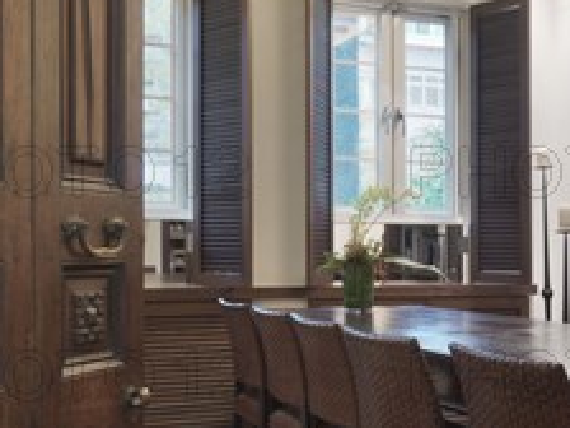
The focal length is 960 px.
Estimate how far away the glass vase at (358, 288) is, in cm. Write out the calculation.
Edges: (359, 257), (356, 311)
Real size ~ 25.3 cm
Size in the image = sqrt((359 - 356)**2 + (311 - 257)**2) = 54 px
Distance from the camera = focal length * real size / size in the image = 960 * 25.3 / 54 = 449.8 cm
